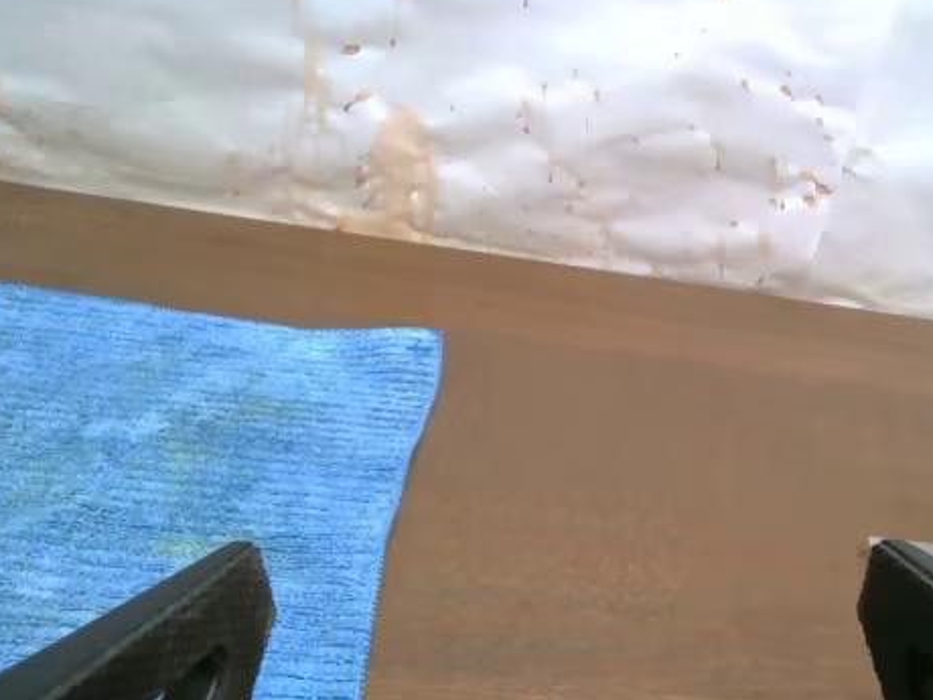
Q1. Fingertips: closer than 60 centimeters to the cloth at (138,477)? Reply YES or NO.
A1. YES

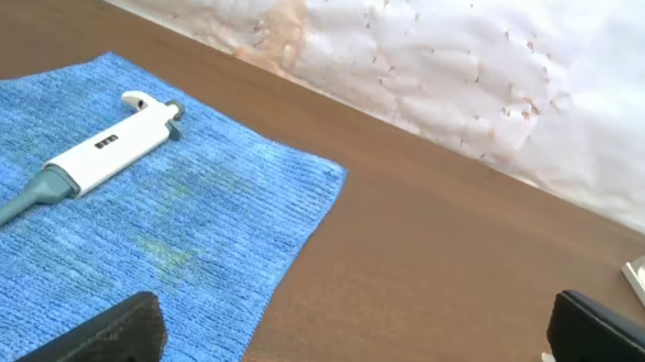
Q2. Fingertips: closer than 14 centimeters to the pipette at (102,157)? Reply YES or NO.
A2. NO

